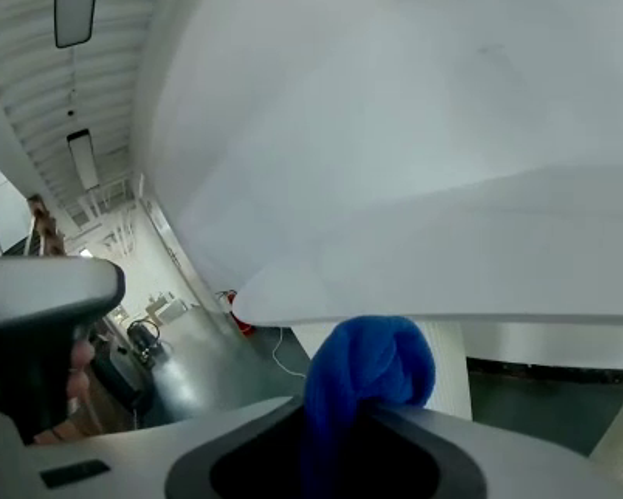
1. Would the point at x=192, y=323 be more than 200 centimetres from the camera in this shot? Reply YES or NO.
YES
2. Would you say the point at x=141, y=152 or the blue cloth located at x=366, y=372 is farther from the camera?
the point at x=141, y=152
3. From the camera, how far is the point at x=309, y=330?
around 43.2 centimetres
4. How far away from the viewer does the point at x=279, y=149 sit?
around 98.4 centimetres
